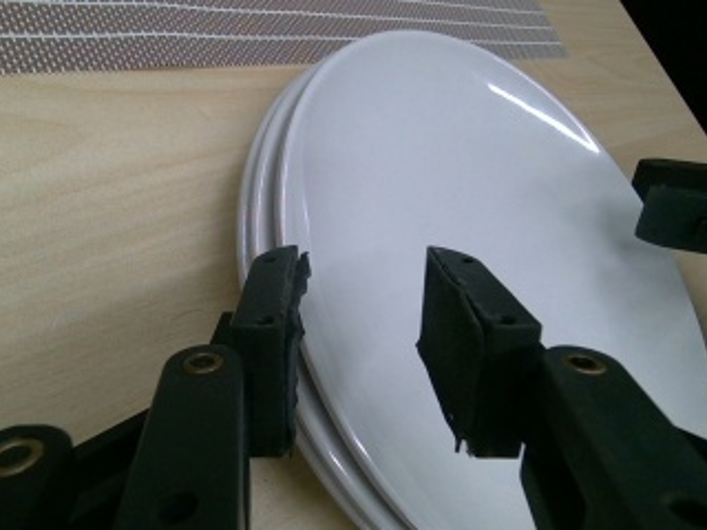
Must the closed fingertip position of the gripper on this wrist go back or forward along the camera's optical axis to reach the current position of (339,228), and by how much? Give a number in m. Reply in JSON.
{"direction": "forward", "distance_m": 0.040}

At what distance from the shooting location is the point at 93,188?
0.416 feet

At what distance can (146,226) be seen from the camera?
0.431 feet

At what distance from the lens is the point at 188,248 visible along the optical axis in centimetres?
13.6

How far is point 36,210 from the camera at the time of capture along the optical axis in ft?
0.382

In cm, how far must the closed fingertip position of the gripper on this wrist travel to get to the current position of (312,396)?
2.7

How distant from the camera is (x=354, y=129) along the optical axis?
16.8 cm

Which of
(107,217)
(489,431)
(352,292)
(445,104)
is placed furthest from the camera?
(445,104)

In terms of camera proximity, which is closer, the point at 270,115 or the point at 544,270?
the point at 270,115

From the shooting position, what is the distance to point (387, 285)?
163 mm

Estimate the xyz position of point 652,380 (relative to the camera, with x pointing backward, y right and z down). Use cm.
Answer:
(-20.7, 12.4, 4.8)

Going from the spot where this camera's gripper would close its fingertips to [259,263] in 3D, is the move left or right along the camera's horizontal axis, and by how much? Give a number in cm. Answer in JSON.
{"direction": "left", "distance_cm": 2.1}

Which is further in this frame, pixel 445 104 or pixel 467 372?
pixel 445 104

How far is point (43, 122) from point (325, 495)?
128 millimetres

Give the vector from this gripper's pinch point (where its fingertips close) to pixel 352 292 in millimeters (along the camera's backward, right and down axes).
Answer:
(-33, -3, 1)

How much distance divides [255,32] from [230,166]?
0.212 feet

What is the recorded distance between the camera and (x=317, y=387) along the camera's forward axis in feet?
0.318

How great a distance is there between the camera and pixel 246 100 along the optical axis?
16.8cm

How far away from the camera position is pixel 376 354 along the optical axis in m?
0.141

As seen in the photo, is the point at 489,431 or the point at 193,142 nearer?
the point at 489,431

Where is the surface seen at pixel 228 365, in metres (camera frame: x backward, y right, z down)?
(-0.068, -0.018, 0.015)

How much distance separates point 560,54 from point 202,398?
35.9 centimetres

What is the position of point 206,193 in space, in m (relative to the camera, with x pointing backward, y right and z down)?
(-0.145, -0.045, -0.022)

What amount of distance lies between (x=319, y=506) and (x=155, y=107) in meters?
0.128

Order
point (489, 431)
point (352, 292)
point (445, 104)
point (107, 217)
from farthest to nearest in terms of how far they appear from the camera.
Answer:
1. point (445, 104)
2. point (352, 292)
3. point (107, 217)
4. point (489, 431)

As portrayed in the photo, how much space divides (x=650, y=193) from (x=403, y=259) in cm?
11.4

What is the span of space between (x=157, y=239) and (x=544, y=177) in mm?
182
